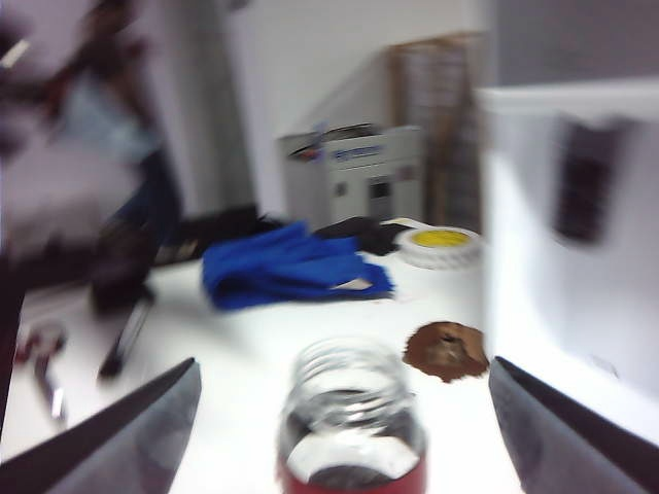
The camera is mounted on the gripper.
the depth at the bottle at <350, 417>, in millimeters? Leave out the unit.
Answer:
174
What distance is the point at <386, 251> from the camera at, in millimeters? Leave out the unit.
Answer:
674
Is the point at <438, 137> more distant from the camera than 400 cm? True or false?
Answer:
False
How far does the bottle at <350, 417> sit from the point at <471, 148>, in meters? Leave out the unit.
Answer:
1.839
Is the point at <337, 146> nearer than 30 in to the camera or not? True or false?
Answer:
False
